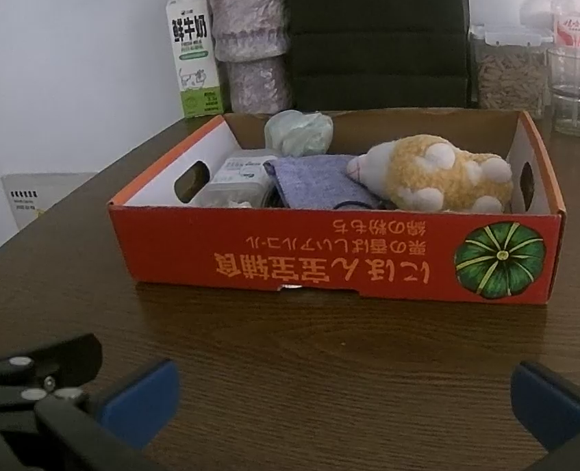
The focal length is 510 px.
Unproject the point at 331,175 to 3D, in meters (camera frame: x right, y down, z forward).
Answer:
(0.036, -0.052, 0.438)

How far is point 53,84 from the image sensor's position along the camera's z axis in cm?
108.2

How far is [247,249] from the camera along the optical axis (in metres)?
0.362

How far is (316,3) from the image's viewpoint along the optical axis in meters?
0.681

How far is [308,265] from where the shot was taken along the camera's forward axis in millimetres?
353

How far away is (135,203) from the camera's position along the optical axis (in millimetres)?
408

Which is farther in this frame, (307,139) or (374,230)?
(307,139)

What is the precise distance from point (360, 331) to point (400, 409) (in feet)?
0.235

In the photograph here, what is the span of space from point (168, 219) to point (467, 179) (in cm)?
22.3

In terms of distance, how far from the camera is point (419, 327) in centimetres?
32.4

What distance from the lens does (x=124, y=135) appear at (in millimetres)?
1075

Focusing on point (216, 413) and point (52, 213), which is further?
point (52, 213)

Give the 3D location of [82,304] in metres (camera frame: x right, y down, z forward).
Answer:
(-0.178, 0.057, 0.408)

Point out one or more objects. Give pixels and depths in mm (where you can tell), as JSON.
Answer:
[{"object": "orange cardboard box", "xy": [339, 259], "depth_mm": 343}, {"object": "blue-grey cloth", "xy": [316, 176], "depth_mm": 435}, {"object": "clear plastic container", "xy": [237, 180]}, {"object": "glass", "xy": [576, 91]}]

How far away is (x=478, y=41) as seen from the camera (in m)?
0.622

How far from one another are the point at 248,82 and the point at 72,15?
1.680 ft

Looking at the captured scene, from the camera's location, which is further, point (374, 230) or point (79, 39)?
point (79, 39)

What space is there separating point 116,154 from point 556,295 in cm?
100.6
